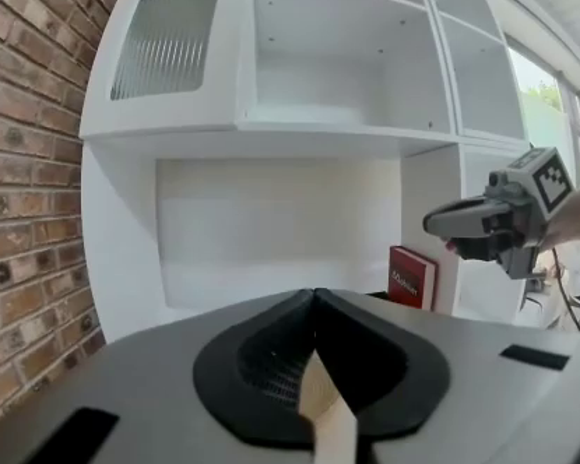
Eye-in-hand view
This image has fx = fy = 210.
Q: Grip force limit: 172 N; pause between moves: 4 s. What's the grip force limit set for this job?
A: The grip force limit is 172 N.
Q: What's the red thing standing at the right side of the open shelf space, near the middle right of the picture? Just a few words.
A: A red hardcover book
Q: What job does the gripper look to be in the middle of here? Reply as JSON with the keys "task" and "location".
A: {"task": "holding or moving a pale, light-brown item, exact goal unclear", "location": "in front of a white shelving unit"}
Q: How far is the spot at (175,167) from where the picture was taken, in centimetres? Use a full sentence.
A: The z-distance from the camera to the spot at (175,167) is 59.7 centimetres.
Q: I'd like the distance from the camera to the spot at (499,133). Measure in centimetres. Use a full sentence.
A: The range from the camera to the spot at (499,133) is 37.4 centimetres.
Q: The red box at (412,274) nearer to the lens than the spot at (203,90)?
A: nope
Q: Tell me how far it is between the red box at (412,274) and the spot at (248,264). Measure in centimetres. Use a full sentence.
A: Measured in 3D, the distance from the red box at (412,274) to the spot at (248,264) is 46.5 centimetres.
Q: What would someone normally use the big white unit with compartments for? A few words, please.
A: Storing and displaying things
